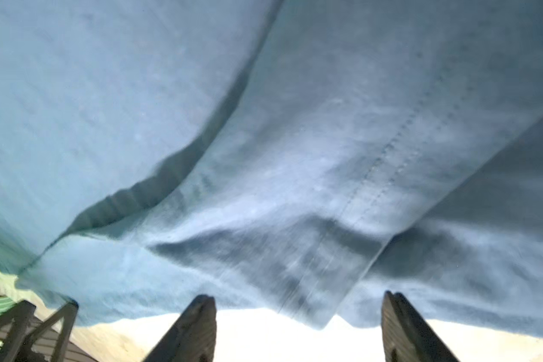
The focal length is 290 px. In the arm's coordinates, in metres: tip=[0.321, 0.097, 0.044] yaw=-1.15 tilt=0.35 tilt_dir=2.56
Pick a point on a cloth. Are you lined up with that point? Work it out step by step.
Cloth: at (427, 148)
Where the gripper would land: (314, 234)
Gap right in the picture ≈ 0.030 m
Gap up in the picture ≈ 0.047 m
Picture right, in the arm's axes = (cos(yaw), sin(yaw)) = (cos(-1.15), sin(-1.15)) = (0.408, -0.913)
Picture up, in the arm's axes = (-sin(yaw), cos(yaw)) = (0.913, 0.408)
Move = gap right × picture right + gap up × picture up = 0.030 × (0.408, -0.913) + 0.047 × (0.913, 0.408) = (0.055, -0.008) m
New position = tip + move = (0.321, 0.097) + (0.055, -0.008) = (0.376, 0.089) m
Distance to move = √(0.055² + (-0.008)²) = 0.056 m
Lined up (within 0.02 m)? 0.056 ≥ 0.02, so no
